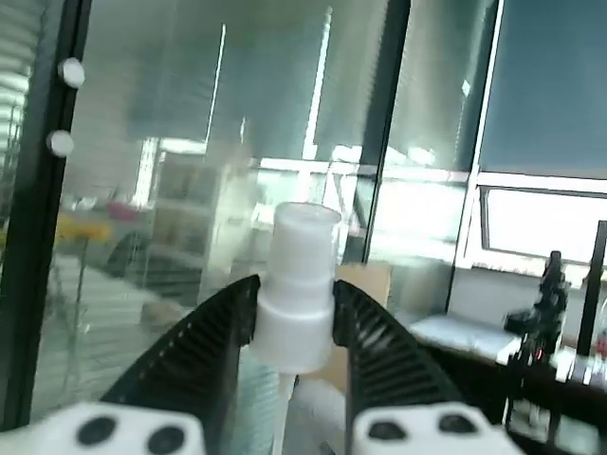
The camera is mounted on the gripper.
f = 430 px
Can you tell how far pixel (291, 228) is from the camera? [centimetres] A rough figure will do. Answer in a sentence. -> Relative to the camera, pixel (291, 228) sits at a depth of 12cm.
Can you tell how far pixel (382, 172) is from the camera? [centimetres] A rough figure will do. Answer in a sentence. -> Relative to the camera, pixel (382, 172) sits at a depth of 133cm.
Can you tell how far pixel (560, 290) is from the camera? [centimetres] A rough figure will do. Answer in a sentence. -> Relative to the camera, pixel (560, 290) sits at a depth of 103cm.
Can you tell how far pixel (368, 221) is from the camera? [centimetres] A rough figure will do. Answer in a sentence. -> Relative to the camera, pixel (368, 221) sits at a depth of 131cm.
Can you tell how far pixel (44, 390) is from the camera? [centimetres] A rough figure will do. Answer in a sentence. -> Relative to the camera, pixel (44, 390) sits at a depth of 63cm.
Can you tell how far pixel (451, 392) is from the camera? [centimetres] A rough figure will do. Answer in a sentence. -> Relative to the camera, pixel (451, 392) sits at a depth of 9cm.
